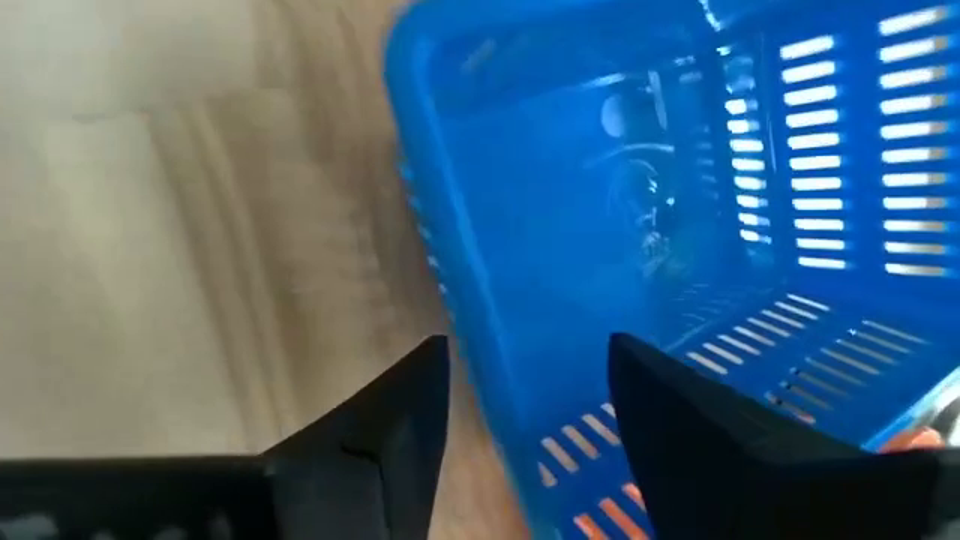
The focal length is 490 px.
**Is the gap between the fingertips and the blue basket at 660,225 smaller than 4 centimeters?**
no

